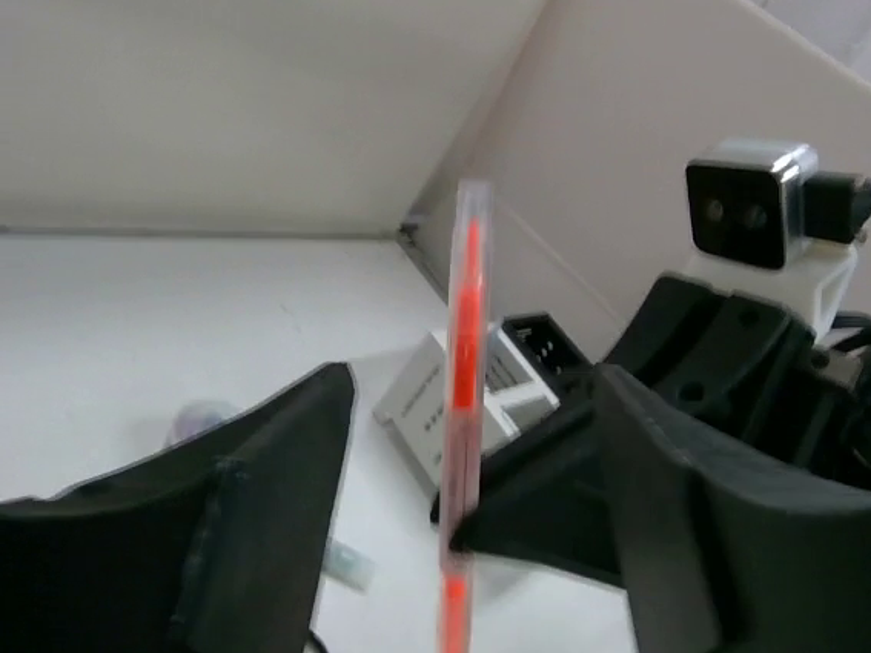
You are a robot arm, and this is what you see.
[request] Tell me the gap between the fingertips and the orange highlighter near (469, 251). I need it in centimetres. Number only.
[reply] 3.3
